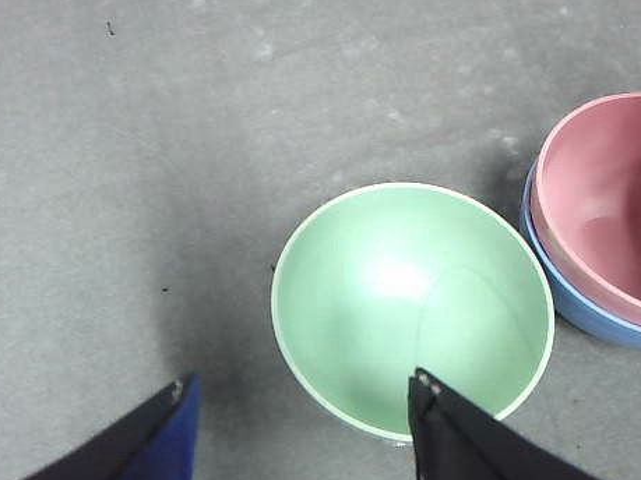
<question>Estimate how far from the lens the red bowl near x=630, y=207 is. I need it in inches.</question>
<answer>17.0 in</answer>
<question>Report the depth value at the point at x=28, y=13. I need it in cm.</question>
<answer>54.4 cm</answer>
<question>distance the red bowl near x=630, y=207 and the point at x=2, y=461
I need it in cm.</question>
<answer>42.9 cm</answer>
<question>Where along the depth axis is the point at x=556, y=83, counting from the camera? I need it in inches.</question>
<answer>20.1 in</answer>
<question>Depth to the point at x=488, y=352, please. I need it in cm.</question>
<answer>36.5 cm</answer>
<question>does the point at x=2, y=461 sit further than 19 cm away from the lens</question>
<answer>yes</answer>
